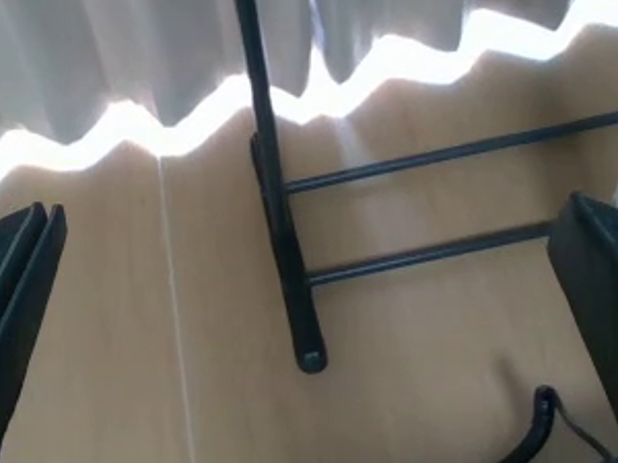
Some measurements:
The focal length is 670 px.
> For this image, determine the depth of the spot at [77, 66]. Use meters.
0.990 m
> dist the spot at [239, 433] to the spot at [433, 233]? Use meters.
0.374 m
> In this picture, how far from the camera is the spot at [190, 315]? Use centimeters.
90.4 cm
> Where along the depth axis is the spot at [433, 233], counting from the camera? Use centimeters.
94.0 cm
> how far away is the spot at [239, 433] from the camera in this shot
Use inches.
32.1 in
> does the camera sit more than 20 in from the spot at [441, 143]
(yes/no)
Yes
